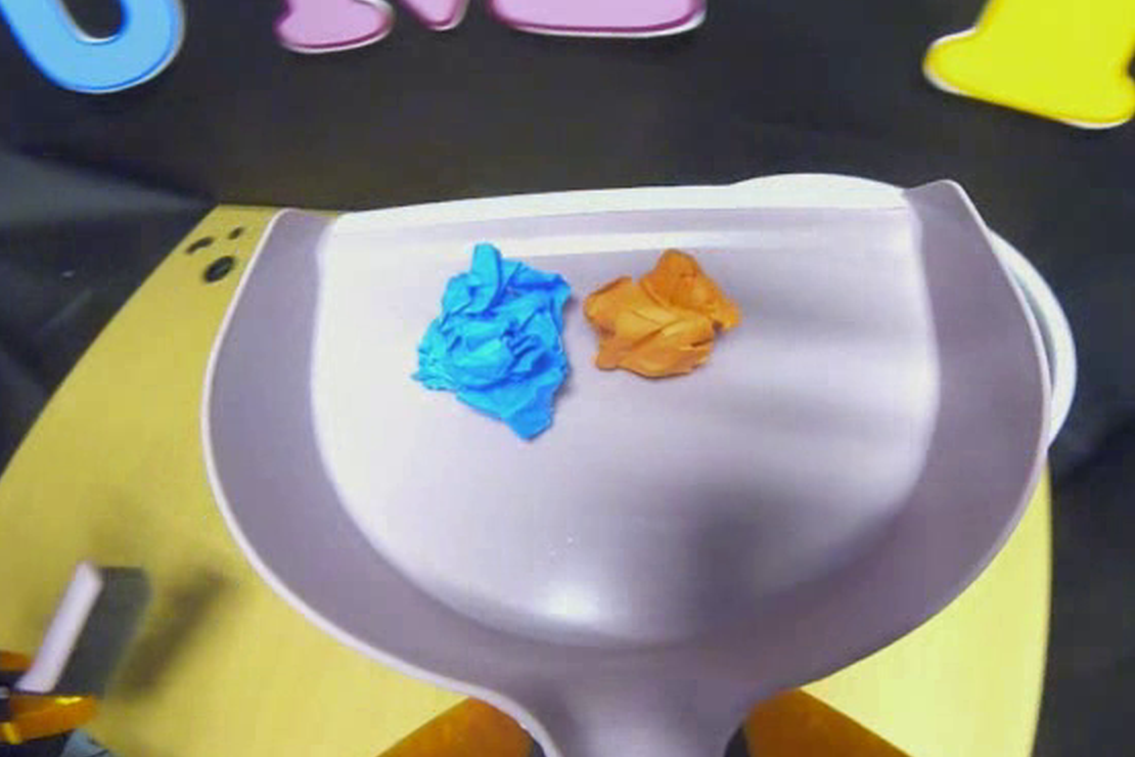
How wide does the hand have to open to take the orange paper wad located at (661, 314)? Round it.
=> approx. 4 cm
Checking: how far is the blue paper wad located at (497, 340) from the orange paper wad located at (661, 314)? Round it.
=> approx. 5 cm
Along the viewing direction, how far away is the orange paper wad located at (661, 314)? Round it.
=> approx. 18 cm
